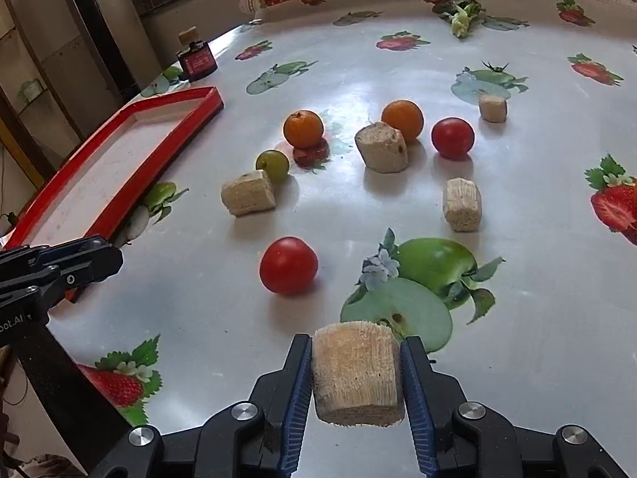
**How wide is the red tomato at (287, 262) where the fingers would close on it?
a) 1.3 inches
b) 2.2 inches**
a)

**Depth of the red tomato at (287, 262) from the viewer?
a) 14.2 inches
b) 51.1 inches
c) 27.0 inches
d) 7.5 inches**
d)

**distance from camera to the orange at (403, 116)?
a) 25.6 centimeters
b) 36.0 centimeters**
a)

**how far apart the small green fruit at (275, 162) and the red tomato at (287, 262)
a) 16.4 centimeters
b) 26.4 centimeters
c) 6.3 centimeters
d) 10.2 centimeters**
d)

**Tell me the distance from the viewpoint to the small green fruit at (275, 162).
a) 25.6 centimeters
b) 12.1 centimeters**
a)

